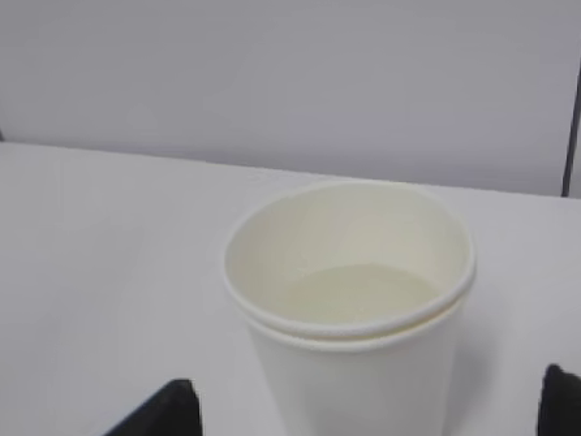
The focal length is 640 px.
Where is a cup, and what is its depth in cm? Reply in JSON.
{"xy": [351, 272], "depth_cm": 22.8}
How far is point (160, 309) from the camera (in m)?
0.308
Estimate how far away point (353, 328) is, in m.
0.158
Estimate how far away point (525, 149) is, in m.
0.371
